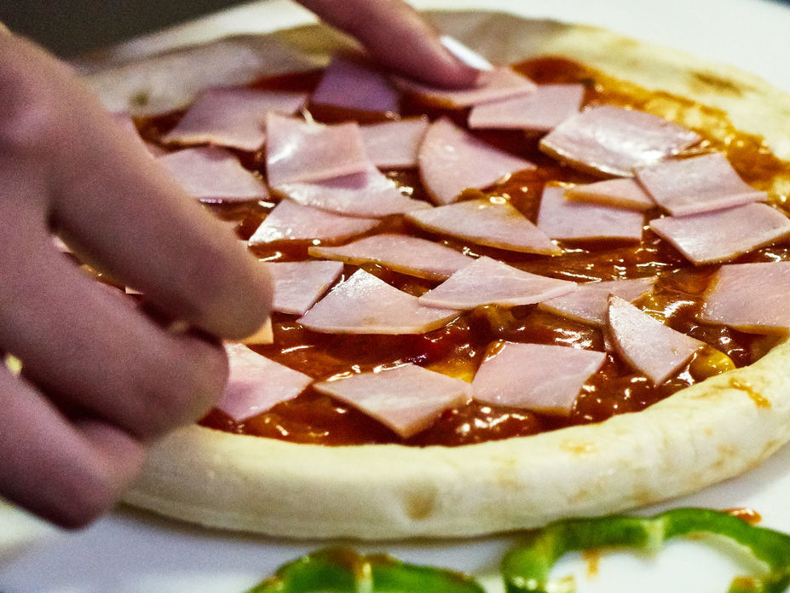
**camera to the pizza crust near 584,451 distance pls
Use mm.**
415 millimeters.

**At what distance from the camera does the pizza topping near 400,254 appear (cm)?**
49.5 centimeters.

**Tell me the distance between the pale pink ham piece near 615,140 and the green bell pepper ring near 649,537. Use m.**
0.198 meters.

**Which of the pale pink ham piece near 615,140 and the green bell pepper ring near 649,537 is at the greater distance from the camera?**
The pale pink ham piece.

